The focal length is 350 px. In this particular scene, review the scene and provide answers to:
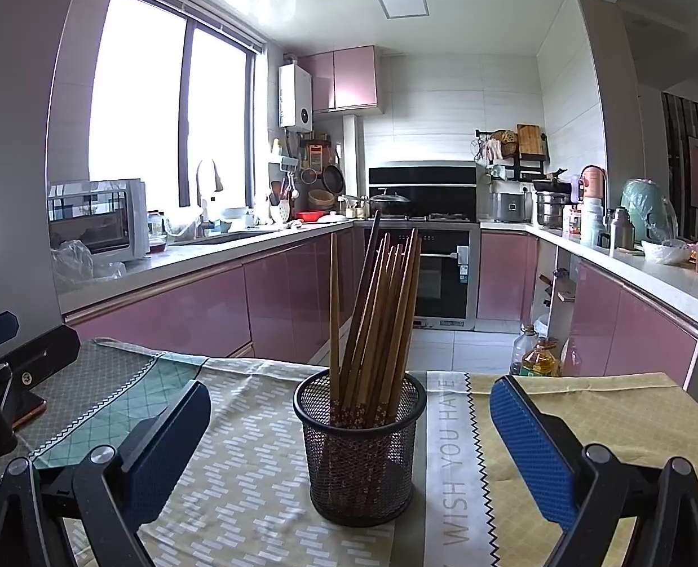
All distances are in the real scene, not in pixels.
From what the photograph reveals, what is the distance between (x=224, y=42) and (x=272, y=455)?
2.53 meters

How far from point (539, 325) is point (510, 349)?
1.365 ft

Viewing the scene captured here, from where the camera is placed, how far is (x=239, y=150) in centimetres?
227.8

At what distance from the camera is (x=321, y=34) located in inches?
84.48

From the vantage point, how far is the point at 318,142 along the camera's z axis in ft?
9.25

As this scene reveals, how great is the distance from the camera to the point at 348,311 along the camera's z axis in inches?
99.11

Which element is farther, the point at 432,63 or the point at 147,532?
the point at 432,63

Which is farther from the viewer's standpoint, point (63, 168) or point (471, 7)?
point (471, 7)

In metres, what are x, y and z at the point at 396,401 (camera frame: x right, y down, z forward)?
(0.034, 0.084, 0.236)

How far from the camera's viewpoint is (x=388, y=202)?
8.319 feet

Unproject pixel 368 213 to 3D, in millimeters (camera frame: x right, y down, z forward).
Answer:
(156, -564, 2749)

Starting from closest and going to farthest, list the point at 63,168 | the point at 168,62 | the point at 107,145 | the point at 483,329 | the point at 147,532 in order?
the point at 147,532 < the point at 63,168 < the point at 107,145 < the point at 168,62 < the point at 483,329

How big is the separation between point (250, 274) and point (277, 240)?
24.6cm

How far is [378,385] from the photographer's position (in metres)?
0.25

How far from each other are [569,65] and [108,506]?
2514mm

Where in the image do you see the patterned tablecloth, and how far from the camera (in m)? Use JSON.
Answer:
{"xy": [244, 515], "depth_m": 0.213}

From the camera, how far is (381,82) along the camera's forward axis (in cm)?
266.3

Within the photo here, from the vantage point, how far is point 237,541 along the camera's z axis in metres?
0.19

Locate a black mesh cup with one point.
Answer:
[362,451]
